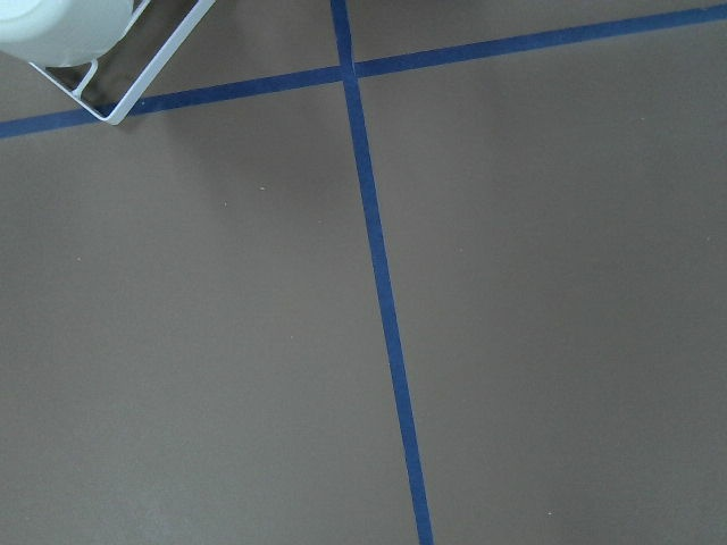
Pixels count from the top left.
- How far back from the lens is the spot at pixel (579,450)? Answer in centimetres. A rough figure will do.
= 37
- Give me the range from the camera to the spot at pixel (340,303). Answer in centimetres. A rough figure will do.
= 36
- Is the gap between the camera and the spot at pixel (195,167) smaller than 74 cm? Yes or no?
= Yes
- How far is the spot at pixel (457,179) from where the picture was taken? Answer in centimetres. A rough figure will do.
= 35
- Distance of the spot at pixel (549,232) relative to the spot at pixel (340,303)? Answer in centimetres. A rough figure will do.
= 15
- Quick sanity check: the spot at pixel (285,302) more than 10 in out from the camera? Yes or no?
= Yes
